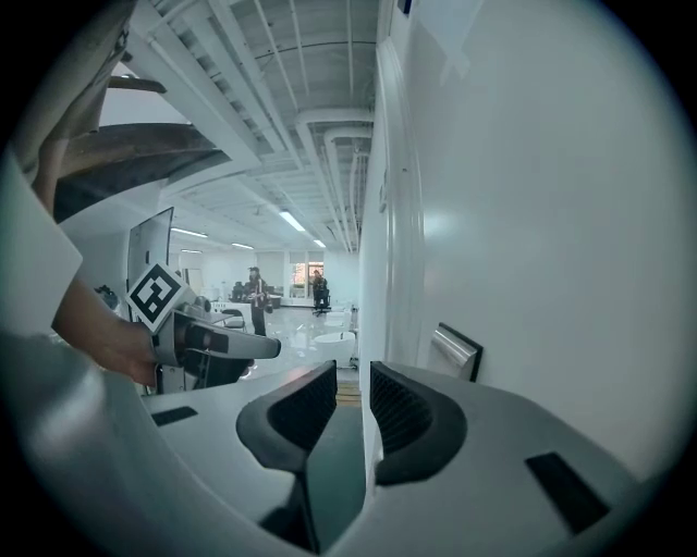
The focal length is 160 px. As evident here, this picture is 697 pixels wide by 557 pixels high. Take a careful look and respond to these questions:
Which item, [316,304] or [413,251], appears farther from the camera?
[316,304]

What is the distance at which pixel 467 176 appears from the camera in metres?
0.114

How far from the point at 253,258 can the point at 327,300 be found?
2.620m

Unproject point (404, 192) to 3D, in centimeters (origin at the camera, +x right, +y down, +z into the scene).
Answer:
(9.2, -15.9, 26.6)

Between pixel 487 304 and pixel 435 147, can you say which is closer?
pixel 487 304

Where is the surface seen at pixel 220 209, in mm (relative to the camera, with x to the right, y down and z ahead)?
(-2716, -1472, 2682)

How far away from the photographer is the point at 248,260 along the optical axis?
4462mm

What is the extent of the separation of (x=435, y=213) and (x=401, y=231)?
9.6cm

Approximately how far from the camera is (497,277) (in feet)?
0.305

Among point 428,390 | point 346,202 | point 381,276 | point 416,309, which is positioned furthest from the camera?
point 346,202

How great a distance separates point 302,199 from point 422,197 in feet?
9.597

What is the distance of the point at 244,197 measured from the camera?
2.364 metres

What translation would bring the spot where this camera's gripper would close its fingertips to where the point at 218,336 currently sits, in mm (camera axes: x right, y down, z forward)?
(-135, 6, 34)

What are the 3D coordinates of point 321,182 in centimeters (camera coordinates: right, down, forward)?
(-34.2, -108.7, 163.2)

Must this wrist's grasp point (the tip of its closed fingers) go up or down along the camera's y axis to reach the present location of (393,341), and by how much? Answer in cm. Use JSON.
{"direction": "down", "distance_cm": 6.2}

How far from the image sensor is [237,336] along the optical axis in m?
0.153

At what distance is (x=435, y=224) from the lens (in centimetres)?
18.8

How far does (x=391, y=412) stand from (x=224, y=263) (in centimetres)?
574.8

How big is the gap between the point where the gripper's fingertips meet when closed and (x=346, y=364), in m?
2.758

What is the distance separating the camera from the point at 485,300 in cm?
10.5

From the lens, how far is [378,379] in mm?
91

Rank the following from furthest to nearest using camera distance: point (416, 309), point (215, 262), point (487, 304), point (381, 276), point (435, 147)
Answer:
1. point (215, 262)
2. point (381, 276)
3. point (416, 309)
4. point (435, 147)
5. point (487, 304)

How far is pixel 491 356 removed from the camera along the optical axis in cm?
9.1

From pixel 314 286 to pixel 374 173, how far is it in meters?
4.322

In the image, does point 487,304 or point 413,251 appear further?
point 413,251

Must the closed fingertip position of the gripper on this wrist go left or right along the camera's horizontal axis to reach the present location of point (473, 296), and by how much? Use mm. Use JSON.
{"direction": "right", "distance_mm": 107}

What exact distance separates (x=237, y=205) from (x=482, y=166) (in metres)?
3.645
